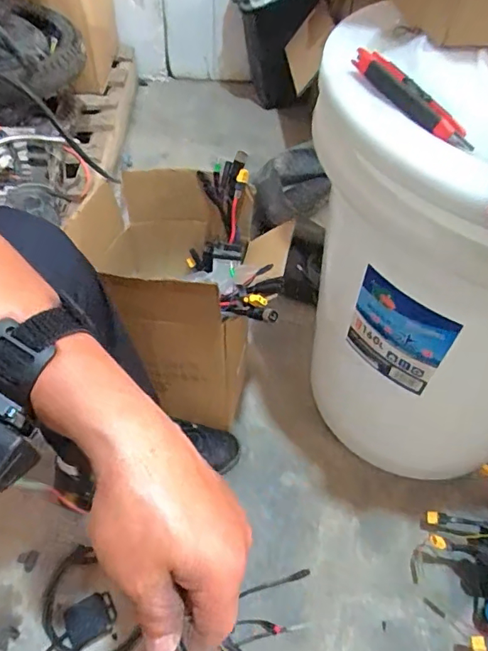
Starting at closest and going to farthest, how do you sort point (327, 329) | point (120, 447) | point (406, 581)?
point (120, 447) → point (406, 581) → point (327, 329)

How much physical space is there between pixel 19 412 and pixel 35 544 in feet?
1.70

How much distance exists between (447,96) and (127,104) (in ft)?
3.48

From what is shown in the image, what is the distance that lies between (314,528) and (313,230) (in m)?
0.60

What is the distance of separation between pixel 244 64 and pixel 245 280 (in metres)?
1.12

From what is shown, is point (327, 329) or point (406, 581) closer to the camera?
point (406, 581)

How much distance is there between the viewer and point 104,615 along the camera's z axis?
0.61m

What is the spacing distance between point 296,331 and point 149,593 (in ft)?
2.62

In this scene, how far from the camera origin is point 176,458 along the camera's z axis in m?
0.27

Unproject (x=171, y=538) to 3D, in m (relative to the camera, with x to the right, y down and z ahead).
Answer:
(-0.035, 0.104, 0.240)

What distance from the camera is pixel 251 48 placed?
4.540ft

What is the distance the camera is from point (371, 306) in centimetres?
54.3

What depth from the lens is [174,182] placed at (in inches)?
25.72

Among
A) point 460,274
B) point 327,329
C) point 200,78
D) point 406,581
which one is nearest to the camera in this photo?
point 460,274

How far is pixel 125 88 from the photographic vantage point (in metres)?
1.33

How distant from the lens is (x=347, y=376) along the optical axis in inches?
39.57

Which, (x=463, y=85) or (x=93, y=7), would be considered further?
(x=93, y=7)

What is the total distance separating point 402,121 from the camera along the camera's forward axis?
40.2 centimetres

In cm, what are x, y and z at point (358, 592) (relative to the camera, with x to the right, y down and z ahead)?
(15.3, 35.8, 65.7)

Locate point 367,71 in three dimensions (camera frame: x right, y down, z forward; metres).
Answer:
(0.109, -0.225, 0.440)

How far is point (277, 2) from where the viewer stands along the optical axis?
49.34 inches

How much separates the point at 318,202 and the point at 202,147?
347mm
